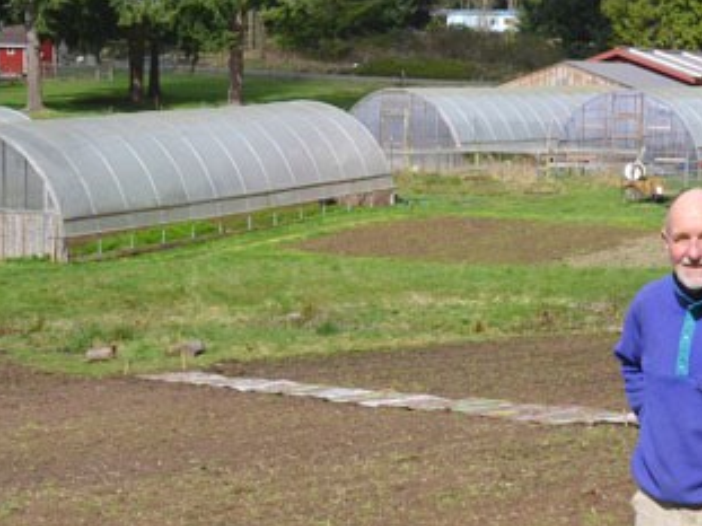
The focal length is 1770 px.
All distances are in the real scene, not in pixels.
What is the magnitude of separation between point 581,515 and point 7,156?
25976 mm

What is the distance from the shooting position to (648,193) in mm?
44351

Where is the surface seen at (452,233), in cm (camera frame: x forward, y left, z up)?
(3859, -222, 64)

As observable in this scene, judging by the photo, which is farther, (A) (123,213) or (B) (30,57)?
(B) (30,57)

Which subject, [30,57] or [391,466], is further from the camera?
[30,57]

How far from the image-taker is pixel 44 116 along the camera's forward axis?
2754 inches

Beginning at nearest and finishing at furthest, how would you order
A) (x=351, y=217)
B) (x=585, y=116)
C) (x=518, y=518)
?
1. (x=518, y=518)
2. (x=351, y=217)
3. (x=585, y=116)

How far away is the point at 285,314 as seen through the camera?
28273mm

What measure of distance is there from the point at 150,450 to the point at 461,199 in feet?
98.8

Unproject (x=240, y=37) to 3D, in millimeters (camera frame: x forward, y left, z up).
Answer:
(70604, 4402, 8984)

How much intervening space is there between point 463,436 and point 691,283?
10.3 m

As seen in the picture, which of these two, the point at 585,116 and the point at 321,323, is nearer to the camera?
the point at 321,323

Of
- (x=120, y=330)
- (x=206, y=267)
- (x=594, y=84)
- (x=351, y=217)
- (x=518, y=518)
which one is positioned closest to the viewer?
(x=518, y=518)

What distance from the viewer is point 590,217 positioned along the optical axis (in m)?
40.7

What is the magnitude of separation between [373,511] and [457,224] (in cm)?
2734

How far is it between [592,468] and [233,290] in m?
16.4

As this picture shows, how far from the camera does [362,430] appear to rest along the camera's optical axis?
57.9 ft

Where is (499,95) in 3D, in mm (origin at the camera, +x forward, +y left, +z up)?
(58072, -4895, 5485)

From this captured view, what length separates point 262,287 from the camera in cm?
3095

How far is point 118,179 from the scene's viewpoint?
3822 centimetres

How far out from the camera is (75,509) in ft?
44.8

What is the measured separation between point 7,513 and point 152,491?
1303mm

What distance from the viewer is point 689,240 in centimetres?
682
